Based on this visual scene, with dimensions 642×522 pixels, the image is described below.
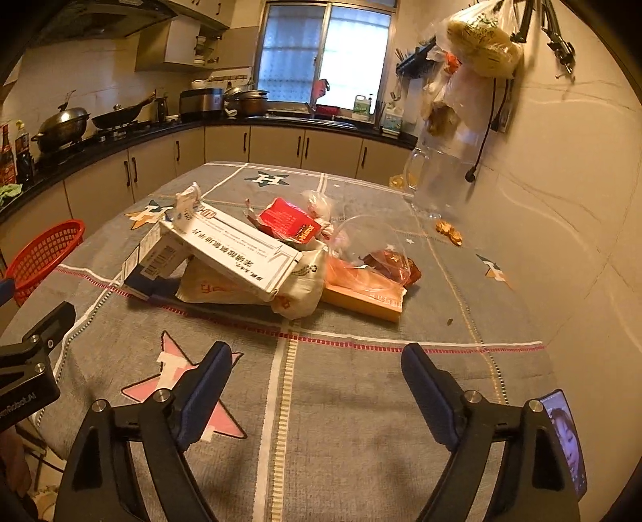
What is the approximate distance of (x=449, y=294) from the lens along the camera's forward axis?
28.9cm

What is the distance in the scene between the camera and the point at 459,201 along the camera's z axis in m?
0.763

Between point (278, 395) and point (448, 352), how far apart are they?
169 mm

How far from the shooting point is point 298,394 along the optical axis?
0.166m

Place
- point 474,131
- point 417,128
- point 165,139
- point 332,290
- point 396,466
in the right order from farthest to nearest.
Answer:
1. point 417,128
2. point 165,139
3. point 474,131
4. point 332,290
5. point 396,466

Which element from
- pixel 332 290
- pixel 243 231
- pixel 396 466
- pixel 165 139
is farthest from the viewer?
pixel 165 139

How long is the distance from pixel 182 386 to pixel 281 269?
4.83 inches

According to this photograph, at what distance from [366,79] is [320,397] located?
7.387 ft

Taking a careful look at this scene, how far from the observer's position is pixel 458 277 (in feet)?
1.063

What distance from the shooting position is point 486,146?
0.565m

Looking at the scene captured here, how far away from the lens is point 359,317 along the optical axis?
23.8cm

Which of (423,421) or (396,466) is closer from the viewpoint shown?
(396,466)

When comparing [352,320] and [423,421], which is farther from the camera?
[352,320]

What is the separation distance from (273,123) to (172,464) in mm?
1688

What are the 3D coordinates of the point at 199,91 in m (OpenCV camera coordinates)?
(-0.802, -1.272, 1.183)

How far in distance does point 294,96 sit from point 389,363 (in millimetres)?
2302

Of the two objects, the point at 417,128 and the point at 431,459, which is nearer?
the point at 431,459

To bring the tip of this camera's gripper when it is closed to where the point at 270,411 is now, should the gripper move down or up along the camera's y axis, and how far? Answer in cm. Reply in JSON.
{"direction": "down", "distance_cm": 5.8}

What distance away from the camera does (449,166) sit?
17.04 inches

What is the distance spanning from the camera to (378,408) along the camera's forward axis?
0.536 feet

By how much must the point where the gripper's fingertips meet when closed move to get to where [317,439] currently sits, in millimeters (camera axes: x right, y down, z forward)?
(-1, 73, 11)

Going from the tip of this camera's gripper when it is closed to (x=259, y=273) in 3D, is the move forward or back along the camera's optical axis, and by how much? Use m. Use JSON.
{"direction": "forward", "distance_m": 0.045}

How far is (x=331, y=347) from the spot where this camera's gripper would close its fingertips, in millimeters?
80

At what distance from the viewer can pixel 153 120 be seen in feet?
4.159

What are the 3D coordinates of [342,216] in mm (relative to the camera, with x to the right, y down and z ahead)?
(44, -104, 412)

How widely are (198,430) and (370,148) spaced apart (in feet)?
5.313

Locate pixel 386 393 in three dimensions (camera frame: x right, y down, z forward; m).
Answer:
(0.055, 0.092, 0.175)
